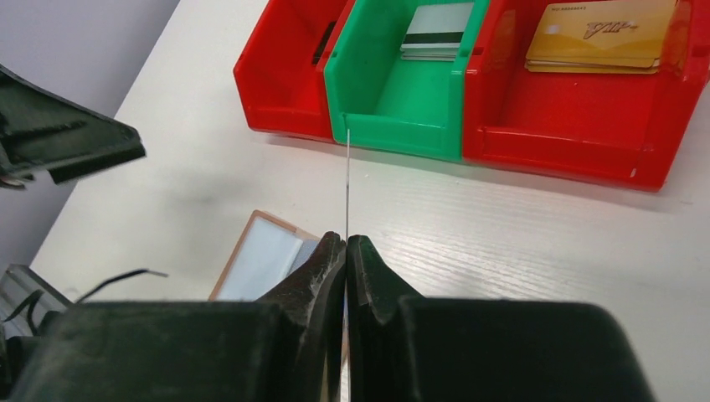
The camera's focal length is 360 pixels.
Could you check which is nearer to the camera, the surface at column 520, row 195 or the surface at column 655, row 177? The surface at column 655, row 177.
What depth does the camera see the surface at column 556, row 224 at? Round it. Roughly 25 centimeters.
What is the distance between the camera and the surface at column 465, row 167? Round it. Roughly 30 centimeters.
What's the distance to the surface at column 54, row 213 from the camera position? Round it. Roughly 62 centimeters.
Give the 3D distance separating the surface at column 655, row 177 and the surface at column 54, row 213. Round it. Roughly 81 centimeters.
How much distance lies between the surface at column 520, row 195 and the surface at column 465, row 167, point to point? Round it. Roughly 5 centimeters.
